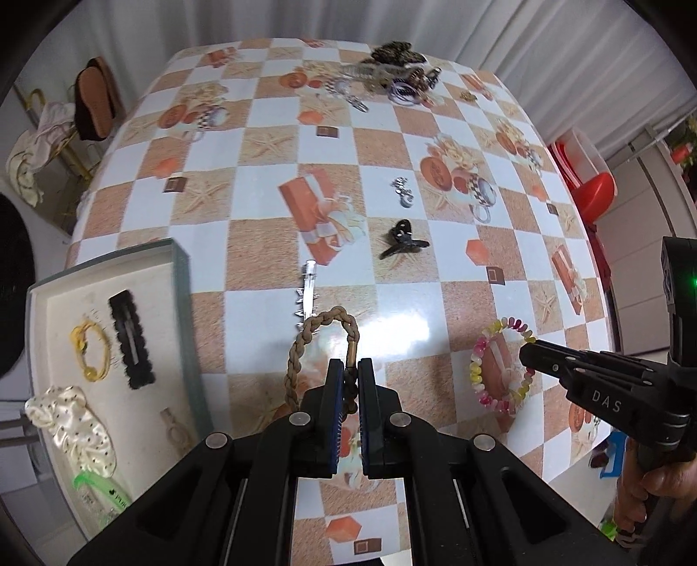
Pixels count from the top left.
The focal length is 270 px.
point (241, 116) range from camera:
10.0 inches.
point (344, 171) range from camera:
10.1 inches.
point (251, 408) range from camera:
7.3 inches.
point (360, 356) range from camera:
8.4 inches.
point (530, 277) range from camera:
10.8 inches.
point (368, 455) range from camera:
2.5 inches.
